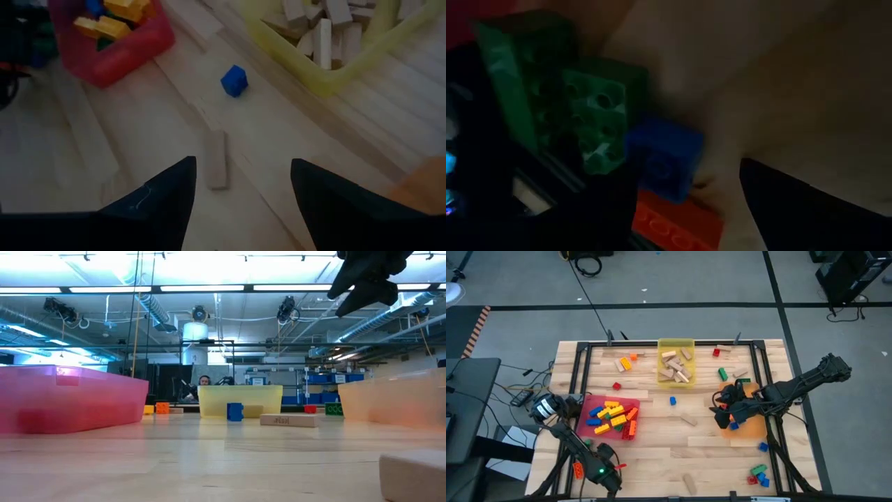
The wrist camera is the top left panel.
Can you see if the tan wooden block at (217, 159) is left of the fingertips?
Yes

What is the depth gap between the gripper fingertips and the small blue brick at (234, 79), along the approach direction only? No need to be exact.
0.22 meters

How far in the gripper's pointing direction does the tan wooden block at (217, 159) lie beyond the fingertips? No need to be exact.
0.16 meters

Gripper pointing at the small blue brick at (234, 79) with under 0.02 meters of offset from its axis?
Yes

